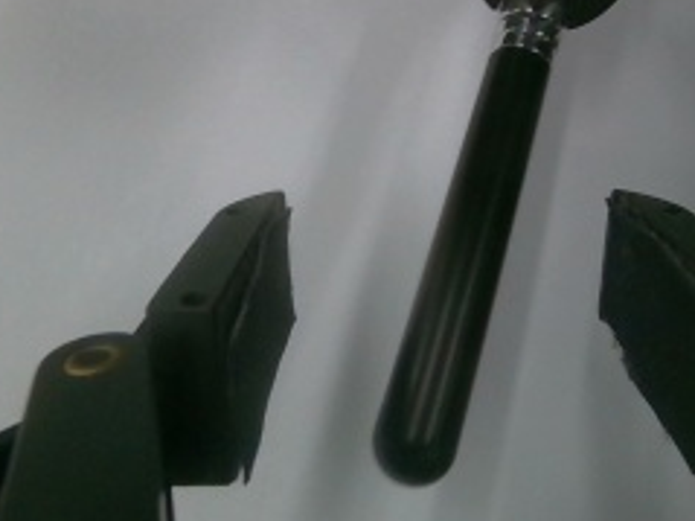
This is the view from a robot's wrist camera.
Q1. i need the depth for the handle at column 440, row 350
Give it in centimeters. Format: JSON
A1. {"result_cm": 9.1}

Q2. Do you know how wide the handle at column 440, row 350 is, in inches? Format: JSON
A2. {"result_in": 0.4}

